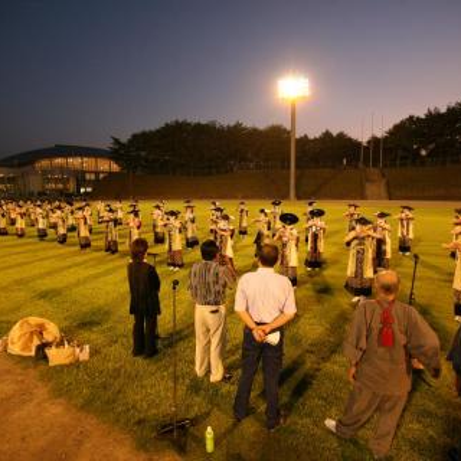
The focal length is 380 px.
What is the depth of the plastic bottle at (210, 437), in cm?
443.8
